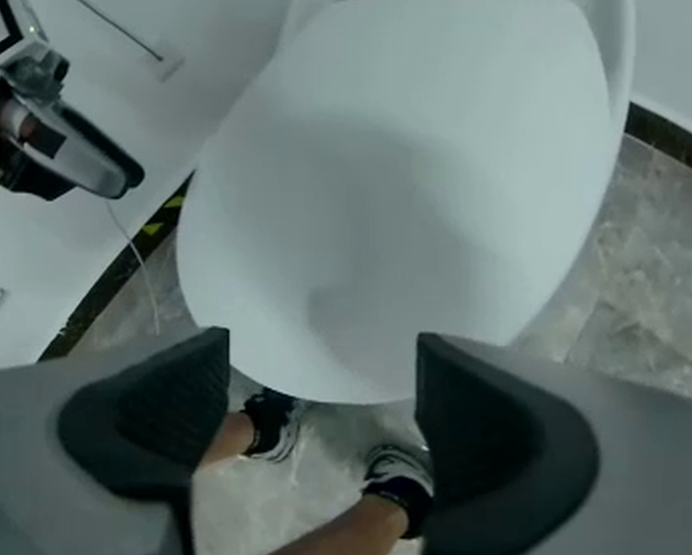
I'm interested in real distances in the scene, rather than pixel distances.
Question: What is the distance between the spot at pixel column 304, row 65 and the spot at pixel column 83, row 391, measured point to point?
Answer: 33.5 cm

Question: Estimate how far from the lens the spot at pixel column 111, row 33 is.
Answer: 43.5 cm

Question: Check: the spot at pixel column 188, row 354 nearer than 10 cm to camera?
Answer: Yes

Question: Tell me how far it is between the spot at pixel column 186, row 395 and the spot at pixel column 188, row 354.
Answer: 1.2 cm

Question: distance from camera to the spot at pixel column 186, row 395?
Answer: 7.9 cm

